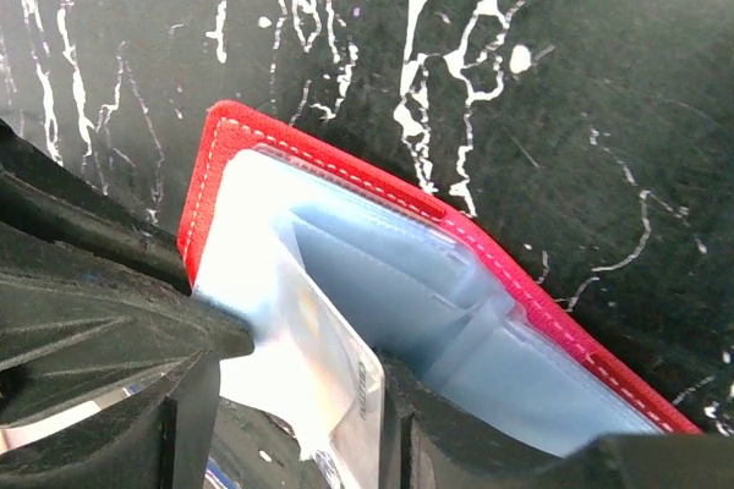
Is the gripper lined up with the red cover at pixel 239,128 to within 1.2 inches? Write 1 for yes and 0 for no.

0

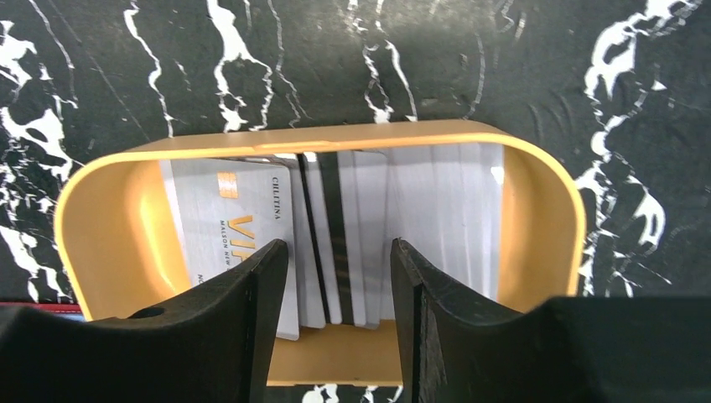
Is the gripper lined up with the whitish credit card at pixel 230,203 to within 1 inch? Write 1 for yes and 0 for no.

0

